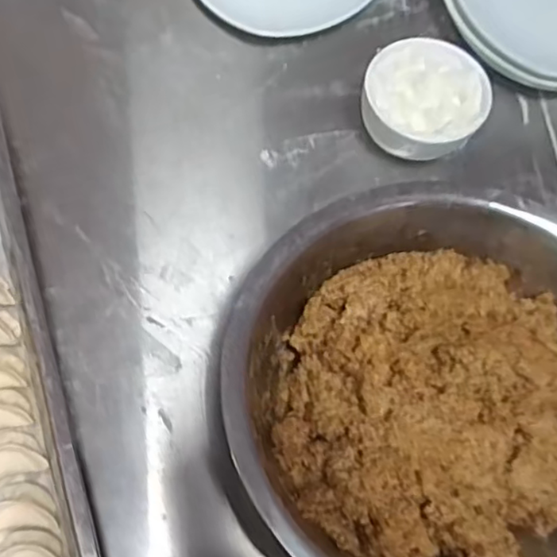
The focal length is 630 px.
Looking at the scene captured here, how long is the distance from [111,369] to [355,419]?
0.598ft

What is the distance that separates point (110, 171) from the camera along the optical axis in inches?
21.02

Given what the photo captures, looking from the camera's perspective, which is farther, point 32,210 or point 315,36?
point 315,36

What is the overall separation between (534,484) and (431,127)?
280mm

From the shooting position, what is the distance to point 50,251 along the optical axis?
487 mm

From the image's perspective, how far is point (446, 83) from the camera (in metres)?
0.563

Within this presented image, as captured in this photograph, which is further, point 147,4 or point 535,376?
point 147,4

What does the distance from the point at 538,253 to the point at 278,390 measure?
0.207m

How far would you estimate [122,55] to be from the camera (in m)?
0.587

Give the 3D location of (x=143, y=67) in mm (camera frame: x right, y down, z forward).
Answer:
(-125, -188, 583)

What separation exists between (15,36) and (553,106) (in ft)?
1.582

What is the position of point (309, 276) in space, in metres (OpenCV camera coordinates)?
(0.020, 0.001, 0.456)

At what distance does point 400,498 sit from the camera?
397mm

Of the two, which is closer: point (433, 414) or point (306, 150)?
point (433, 414)

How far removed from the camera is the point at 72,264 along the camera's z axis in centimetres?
48.7

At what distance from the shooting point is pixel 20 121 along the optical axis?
53.1 centimetres

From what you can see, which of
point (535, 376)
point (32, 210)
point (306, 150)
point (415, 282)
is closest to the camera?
point (535, 376)

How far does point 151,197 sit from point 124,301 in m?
0.099

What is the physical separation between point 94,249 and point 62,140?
0.108m

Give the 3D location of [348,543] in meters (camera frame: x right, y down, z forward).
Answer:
(0.043, 0.166, 0.384)

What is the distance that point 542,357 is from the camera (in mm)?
405

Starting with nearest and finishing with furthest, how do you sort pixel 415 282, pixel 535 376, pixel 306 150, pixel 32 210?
pixel 535 376, pixel 415 282, pixel 32 210, pixel 306 150

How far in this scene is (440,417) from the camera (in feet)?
1.333
